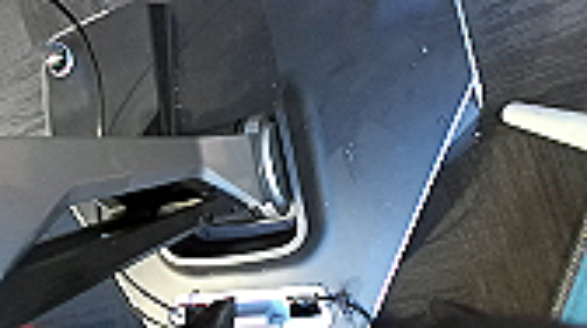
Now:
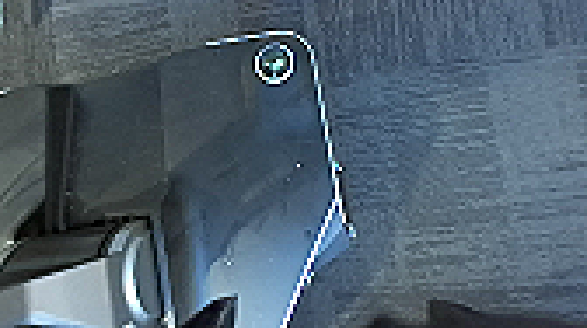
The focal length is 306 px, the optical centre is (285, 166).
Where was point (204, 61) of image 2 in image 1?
out of view
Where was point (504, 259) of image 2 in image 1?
out of view
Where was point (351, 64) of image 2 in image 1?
out of view
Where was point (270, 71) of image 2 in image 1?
out of view
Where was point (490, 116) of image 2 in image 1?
out of view
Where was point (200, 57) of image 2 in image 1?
out of view
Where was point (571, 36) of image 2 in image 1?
out of view
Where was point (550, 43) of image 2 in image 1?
out of view
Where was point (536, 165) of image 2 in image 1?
out of view
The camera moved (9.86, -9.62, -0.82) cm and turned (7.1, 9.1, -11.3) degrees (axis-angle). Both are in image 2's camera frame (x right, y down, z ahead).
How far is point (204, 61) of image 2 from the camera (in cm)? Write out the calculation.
Same point in image 1: out of view, so can't triangulate
Depth by eye ≈ 44.5 cm
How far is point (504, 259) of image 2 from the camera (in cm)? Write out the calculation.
Same point in image 1: out of view, so can't triangulate
Depth by eye ≈ 62.9 cm
